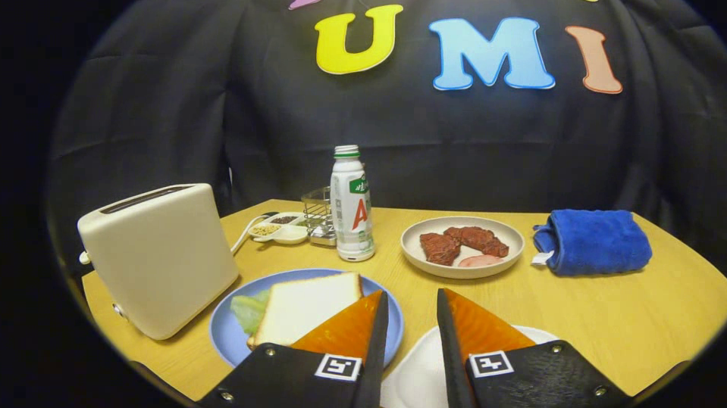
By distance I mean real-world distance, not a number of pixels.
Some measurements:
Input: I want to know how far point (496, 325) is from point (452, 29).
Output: 79 centimetres.
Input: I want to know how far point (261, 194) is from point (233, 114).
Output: 39 centimetres.
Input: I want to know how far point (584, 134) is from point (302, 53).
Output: 95 centimetres.
